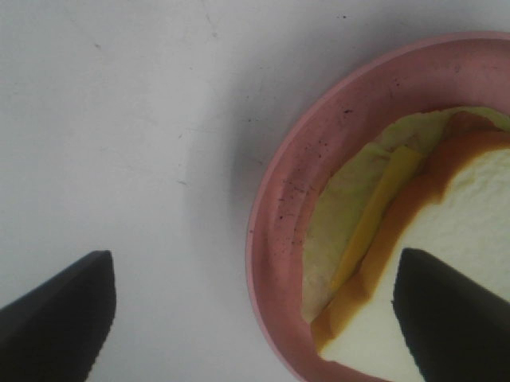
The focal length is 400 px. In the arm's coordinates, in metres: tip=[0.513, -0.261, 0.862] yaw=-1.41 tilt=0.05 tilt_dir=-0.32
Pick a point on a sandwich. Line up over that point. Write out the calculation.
Sandwich: at (454, 223)
Where the gripper would land: (247, 173)
Gap right in the image ≈ 0.089 m
Gap up in the image ≈ -0.006 m
Image right, in the arm's axes = (cos(yaw), sin(yaw)) = (cos(-1.41), sin(-1.41)) = (0.160, -0.987)
Image up, in the arm's axes = (-sin(yaw), cos(yaw)) = (0.987, 0.160)
Move = gap right · image right + gap up · image up = 0.089 · (0.160, -0.987) + (-0.006) · (0.987, 0.160) = (0.008, -0.089) m
New position = tip + move = (0.513, -0.261) + (0.008, -0.089) = (0.521, -0.350) m
Distance to move = √(0.008² + (-0.089)²) = 0.089 m
Lined up to begin with (within 0.02 m)? 0.089 ≥ 0.02, so no
